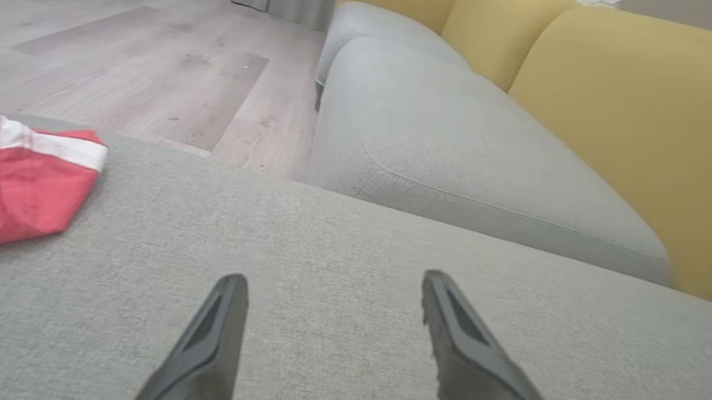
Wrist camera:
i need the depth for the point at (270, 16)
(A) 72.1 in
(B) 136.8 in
B
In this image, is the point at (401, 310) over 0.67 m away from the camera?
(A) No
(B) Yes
A
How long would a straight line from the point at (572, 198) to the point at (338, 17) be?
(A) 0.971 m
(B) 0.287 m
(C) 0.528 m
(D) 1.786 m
D
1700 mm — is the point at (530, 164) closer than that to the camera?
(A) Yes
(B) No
A
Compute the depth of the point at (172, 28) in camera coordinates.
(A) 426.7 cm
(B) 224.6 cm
B
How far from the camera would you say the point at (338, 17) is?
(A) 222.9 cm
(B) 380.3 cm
A
